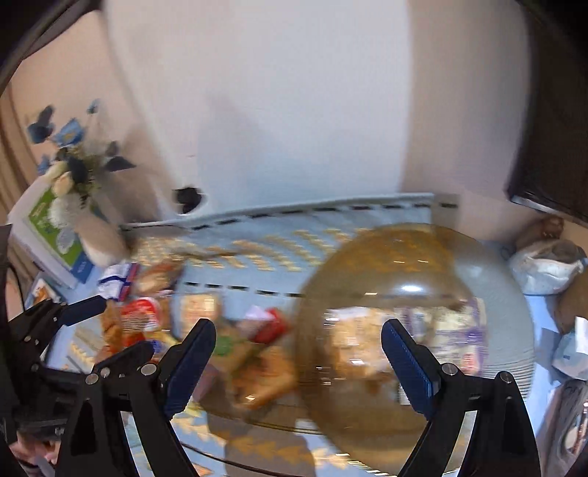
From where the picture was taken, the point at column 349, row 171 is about 10.8 inches away.
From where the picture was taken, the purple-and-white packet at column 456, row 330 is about 7.1 inches away.
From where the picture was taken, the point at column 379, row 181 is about 10.8 inches away.
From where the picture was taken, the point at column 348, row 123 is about 8.8 inches away.
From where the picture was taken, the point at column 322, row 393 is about 6.9 inches away.
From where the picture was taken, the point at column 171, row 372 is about 2.6 inches away.
